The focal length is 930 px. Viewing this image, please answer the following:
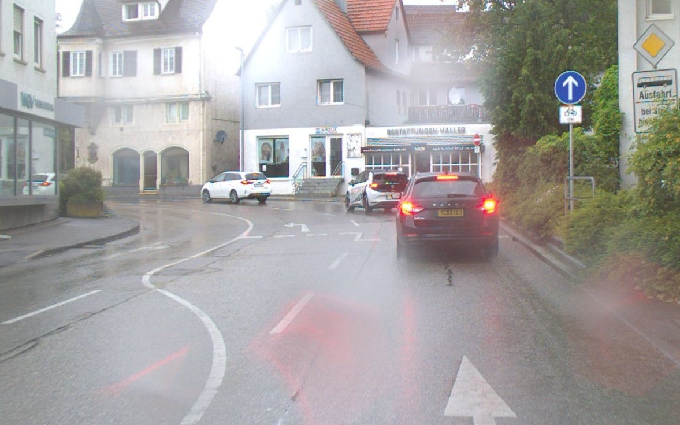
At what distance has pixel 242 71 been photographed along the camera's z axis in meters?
53.9

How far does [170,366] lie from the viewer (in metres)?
7.73

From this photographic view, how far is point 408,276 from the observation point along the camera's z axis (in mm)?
13767

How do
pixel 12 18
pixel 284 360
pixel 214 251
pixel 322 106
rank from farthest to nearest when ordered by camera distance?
pixel 322 106, pixel 12 18, pixel 214 251, pixel 284 360

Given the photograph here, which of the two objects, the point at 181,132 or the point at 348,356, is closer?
the point at 348,356

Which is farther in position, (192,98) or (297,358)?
(192,98)

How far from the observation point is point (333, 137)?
171 ft

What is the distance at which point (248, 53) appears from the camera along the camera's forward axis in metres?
60.9

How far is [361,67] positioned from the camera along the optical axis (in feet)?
168

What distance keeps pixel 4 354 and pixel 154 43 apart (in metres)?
50.0

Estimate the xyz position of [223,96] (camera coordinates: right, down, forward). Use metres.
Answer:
(-7.04, -6.73, 57.51)

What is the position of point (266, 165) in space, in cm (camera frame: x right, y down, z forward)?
(-418, -256, 5393)

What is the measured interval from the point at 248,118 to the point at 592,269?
43200mm

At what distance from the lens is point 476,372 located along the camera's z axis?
7.29 m

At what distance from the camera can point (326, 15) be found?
52.3m

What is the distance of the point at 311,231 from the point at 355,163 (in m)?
26.1

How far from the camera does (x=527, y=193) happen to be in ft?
70.4

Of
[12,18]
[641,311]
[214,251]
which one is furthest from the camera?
[12,18]

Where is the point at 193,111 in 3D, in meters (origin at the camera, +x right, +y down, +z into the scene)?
(-8.63, -5.70, 55.98)

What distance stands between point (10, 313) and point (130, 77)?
157ft

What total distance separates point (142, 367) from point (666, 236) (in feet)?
20.9

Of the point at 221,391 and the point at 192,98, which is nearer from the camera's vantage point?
the point at 221,391

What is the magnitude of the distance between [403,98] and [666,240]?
155 ft
